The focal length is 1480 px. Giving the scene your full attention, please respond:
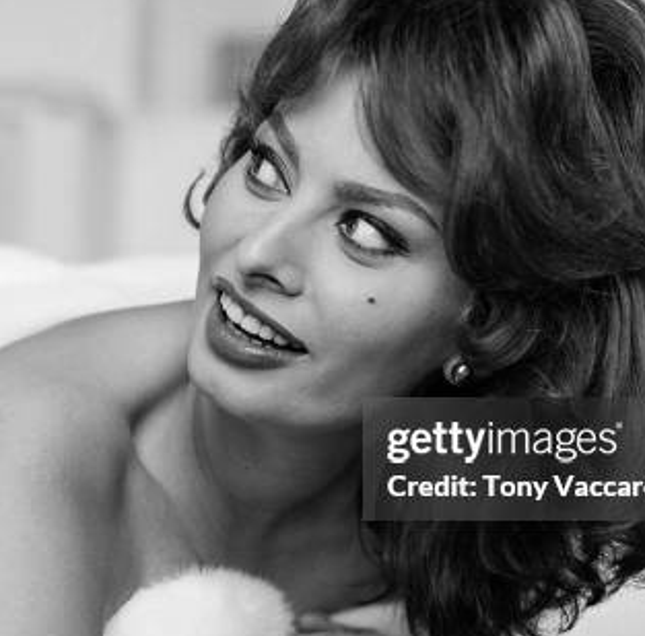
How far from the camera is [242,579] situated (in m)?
0.81

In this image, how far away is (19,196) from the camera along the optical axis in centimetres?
255

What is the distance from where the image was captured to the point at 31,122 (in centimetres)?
253

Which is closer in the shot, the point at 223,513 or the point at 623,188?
the point at 623,188

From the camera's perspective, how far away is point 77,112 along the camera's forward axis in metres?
2.59

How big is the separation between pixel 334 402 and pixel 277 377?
0.03 meters

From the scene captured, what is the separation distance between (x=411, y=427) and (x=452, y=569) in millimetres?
194

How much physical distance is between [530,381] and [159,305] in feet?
0.90

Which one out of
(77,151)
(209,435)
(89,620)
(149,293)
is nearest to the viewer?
(89,620)

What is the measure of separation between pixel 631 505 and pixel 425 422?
0.10 metres

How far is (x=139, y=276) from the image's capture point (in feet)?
3.51

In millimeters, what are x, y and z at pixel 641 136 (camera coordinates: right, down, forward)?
(161, -92, 754)

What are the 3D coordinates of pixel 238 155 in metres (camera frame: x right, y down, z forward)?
(-0.05, -0.09, 0.81)

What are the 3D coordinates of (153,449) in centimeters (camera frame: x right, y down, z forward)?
(-10, 8, 87)

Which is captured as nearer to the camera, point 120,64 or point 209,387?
point 209,387

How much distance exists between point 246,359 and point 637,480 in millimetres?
195

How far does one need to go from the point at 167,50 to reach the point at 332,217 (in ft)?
7.22

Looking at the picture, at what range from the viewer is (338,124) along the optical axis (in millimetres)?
716

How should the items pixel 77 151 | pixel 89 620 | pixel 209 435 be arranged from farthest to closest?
pixel 77 151, pixel 209 435, pixel 89 620

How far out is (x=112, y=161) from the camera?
2.74 m

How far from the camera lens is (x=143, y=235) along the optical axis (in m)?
2.72

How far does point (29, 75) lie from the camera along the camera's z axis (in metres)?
2.75

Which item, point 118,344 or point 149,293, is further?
point 149,293
